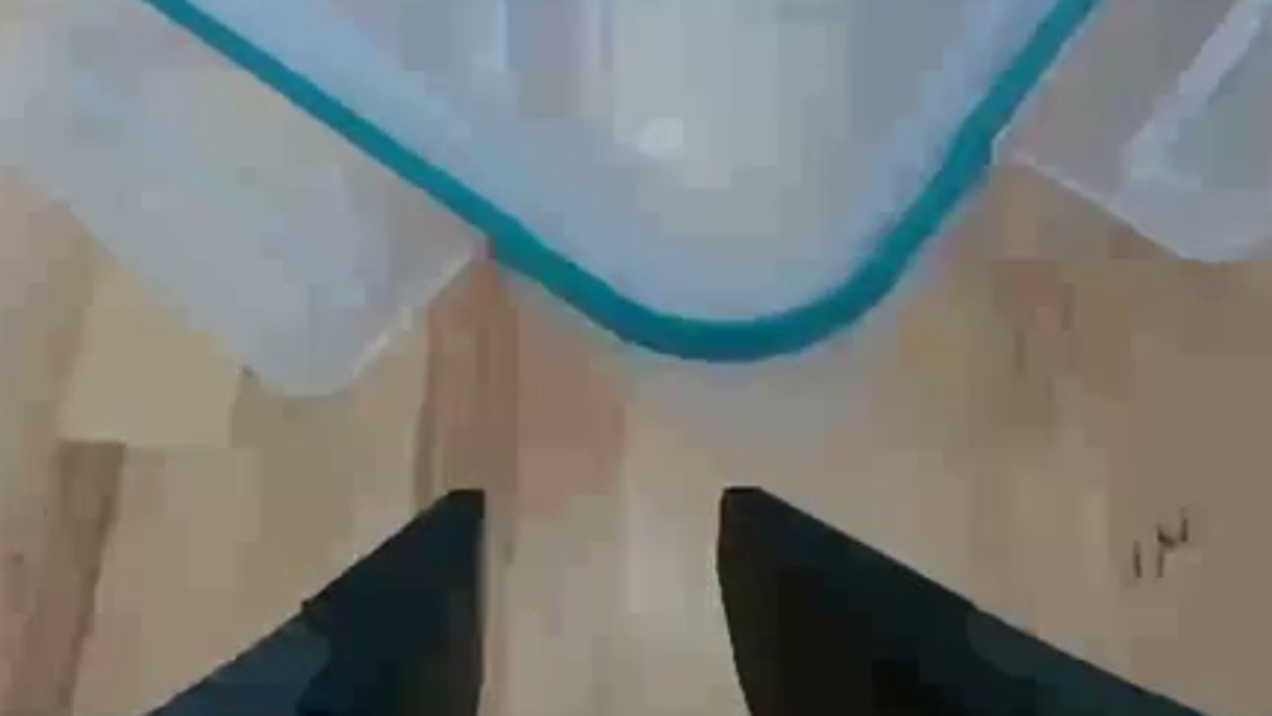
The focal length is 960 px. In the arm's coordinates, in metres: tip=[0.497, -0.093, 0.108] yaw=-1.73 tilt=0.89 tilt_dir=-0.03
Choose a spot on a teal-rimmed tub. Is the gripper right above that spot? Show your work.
Teal-rimmed tub: at (605, 101)
Going straight down, the gripper lands at: (654, 708)
Offset right in the image ≈ -0.002 m
Offset up in the image ≈ 0.157 m
Image right, in the arm's axes = (cos(yaw), sin(yaw)) = (cos(-1.73), sin(-1.73)) = (-0.159, -0.987)
Image up, in the arm's axes = (-sin(yaw), cos(yaw)) = (0.987, -0.159)
Move = offset right · image right + offset up · image up = -0.002 · (-0.159, -0.987) + 0.157 · (0.987, -0.159) = (0.155, -0.023) m
Goal = tip + move = (0.497, -0.093) + (0.155, -0.023) = (0.652, -0.116) m
Distance to move = √(0.155² + (-0.023)²) = 0.157 m
Lined up (within 0.02 m)? 0.157 ≥ 0.02, so no
